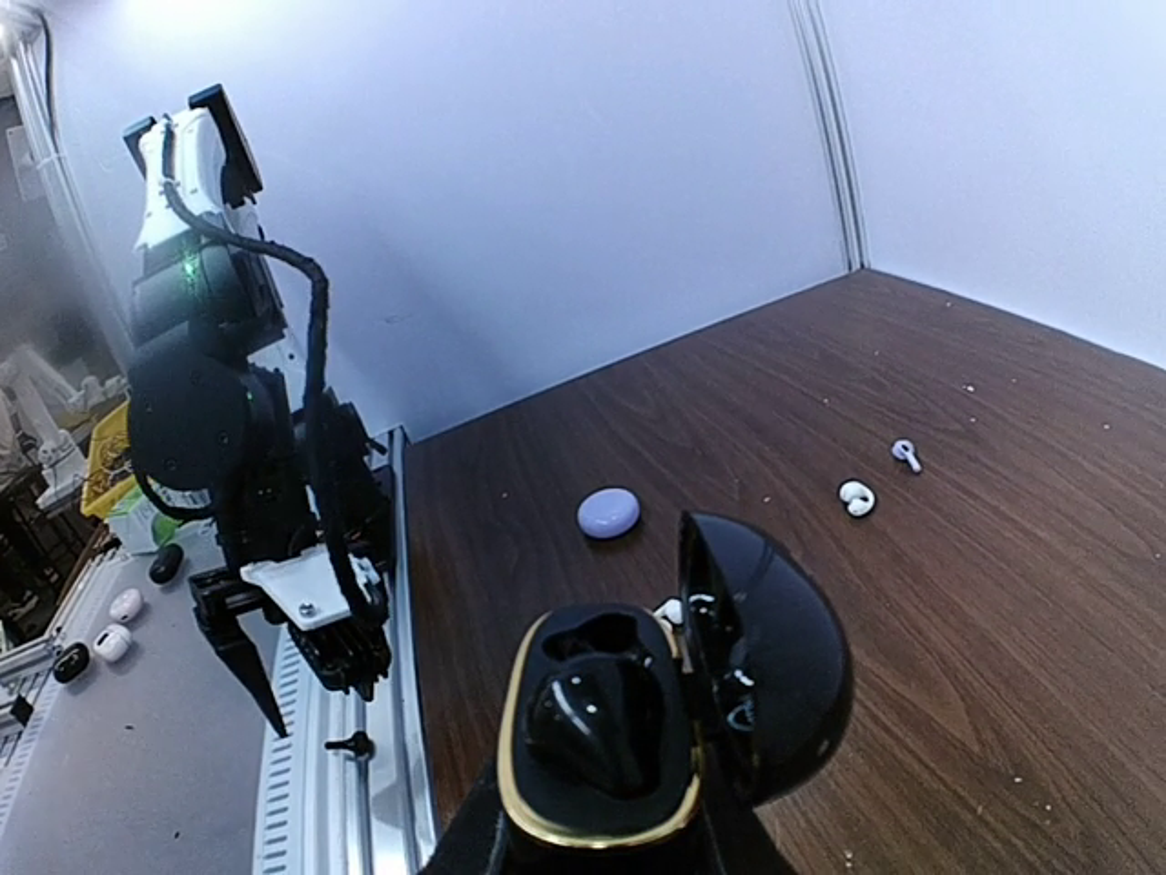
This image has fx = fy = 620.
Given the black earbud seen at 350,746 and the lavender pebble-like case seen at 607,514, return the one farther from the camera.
The lavender pebble-like case.
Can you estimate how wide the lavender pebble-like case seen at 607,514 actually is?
5 centimeters.
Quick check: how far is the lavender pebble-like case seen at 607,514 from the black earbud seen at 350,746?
25 centimeters.
